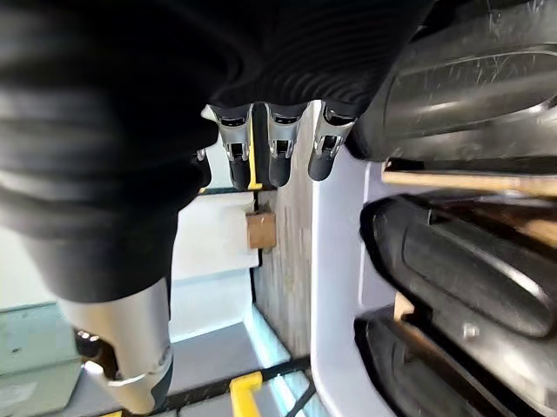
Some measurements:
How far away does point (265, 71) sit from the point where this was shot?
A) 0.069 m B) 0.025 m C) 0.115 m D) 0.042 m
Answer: A
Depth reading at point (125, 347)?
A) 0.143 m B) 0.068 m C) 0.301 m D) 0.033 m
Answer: B
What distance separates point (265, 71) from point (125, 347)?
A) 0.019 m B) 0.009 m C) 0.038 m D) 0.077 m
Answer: D
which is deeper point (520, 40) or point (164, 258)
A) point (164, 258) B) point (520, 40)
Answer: B
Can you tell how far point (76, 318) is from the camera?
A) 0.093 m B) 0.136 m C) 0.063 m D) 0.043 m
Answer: C
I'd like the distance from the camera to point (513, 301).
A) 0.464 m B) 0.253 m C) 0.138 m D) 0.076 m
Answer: B
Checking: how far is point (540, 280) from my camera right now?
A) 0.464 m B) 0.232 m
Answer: B
